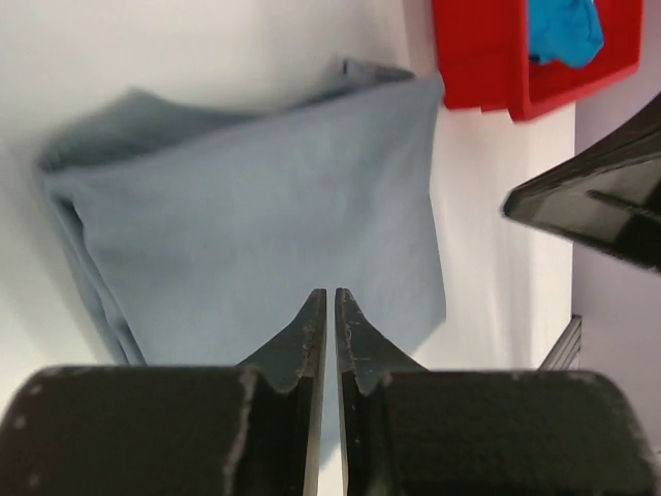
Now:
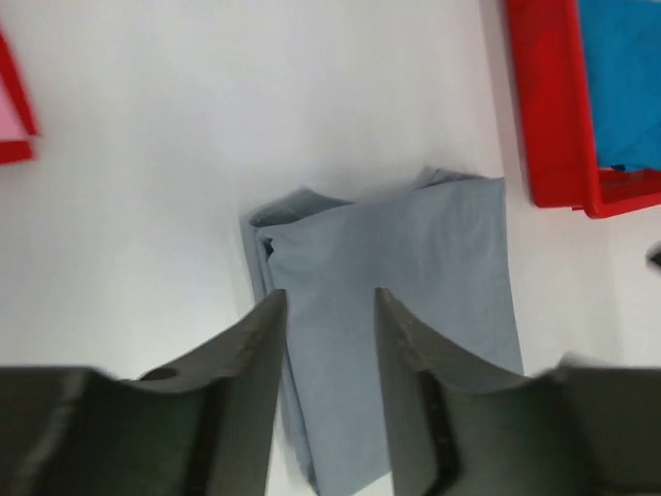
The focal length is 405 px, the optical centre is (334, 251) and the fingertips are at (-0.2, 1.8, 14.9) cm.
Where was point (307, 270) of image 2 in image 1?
[149, 237]
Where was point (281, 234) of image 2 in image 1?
[95, 184]
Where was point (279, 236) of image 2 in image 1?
[91, 188]
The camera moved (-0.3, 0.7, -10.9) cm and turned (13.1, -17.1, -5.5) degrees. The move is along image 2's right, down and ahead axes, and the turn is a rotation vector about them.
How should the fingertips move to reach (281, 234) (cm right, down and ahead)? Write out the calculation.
Match in image 1: (95, 184)
Lens distortion: small
With the camera's turn undone = (95, 184) rotated by (-13.1, 17.1, 5.5) degrees = (242, 266)
Shift in x = 242 - 281 = -39 px
Pixels from centre = 242 - 334 = -92 px
Depth = (focal length × move right - pixels from centre × move ahead) / shift = (405 × (-0.3) - (-92) × (-10.9)) / (-39) = (-121.5 - 1002.8) / (-39) = -1124.3 / (-39) = 28.8 cm
Right of the camera = (x - centre x) × depth / focal length = (281 - 334) × 28.8 / 405 = -3.8 cm
Down from the camera = (y - centre y) × depth / focal length = (234 - 251) × 28.8 / 405 = -1.2 cm
From the fingertips = (right, down, depth) - fingertips = (-3.8, -1.2, 28.8) - (-0.2, 1.8, 14.9) = (-3.6, -3.0, 13.9) cm
Between the fingers? no
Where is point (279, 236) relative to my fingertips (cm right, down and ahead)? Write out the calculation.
Match in image 1: (91, 188)
Lens distortion: small
With the camera's turn undone = (91, 188) rotated by (-13.1, 17.1, 5.5) degrees = (238, 269)
Shift in x = 238 - 279 = -41 px
Pixels from centre = 238 - 334 = -96 px
Depth = (focal length × move right - pixels from centre × move ahead) / shift = (405 × (-0.3) - (-96) × (-10.9)) / (-41) = (-121.5 - 1046.4) / (-41) = -1167.9 / (-41) = 28.5 cm
Right of the camera = (x - centre x) × depth / focal length = (279 - 334) × 28.5 / 405 = -3.9 cm
Down from the camera = (y - centre y) × depth / focal length = (236 - 251) × 28.5 / 405 = -1.1 cm
From the fingertips = (right, down, depth) - fingertips = (-3.9, -1.1, 28.5) - (-0.2, 1.8, 14.9) = (-3.7, -2.9, 13.6) cm
Between the fingers? no
